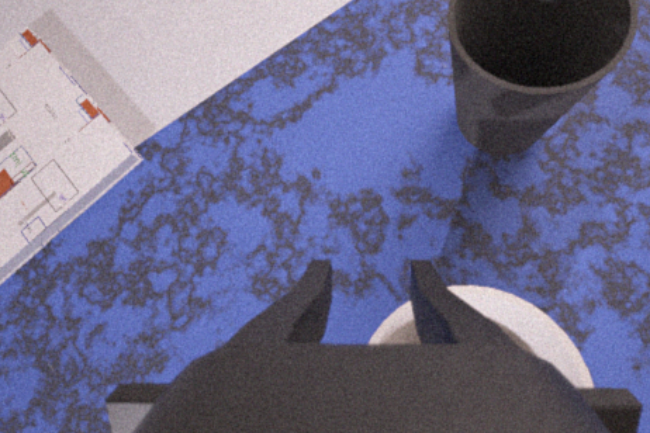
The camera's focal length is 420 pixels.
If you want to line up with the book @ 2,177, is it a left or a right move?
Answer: left
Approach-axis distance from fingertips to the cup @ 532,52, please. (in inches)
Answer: 5.5 inches
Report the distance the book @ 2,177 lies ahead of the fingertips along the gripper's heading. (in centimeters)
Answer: 15.4 centimeters
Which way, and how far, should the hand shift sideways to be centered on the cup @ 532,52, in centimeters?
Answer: right: 9.9 centimeters
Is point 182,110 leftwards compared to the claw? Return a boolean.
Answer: true
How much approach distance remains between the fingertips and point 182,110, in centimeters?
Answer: 18.2 centimeters
